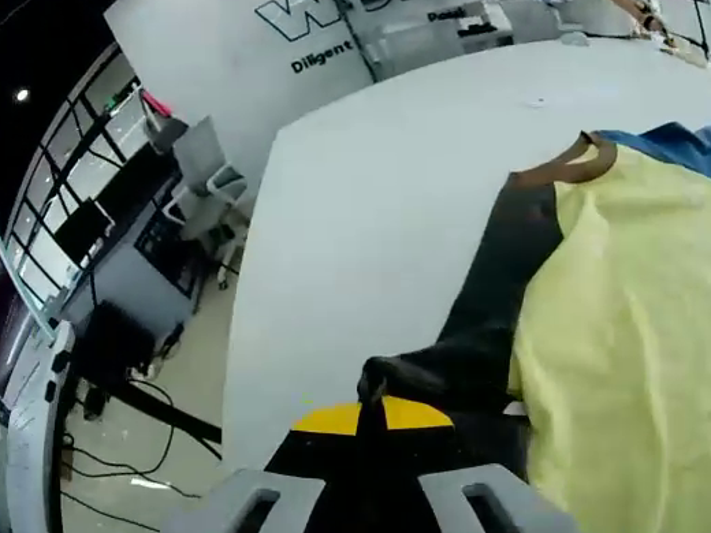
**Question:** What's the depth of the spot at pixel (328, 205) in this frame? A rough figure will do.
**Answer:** about 336 millimetres

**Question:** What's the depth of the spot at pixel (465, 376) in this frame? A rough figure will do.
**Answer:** about 121 millimetres

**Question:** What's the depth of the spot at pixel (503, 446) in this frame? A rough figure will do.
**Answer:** about 90 millimetres

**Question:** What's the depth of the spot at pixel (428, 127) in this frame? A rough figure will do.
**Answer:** about 382 millimetres

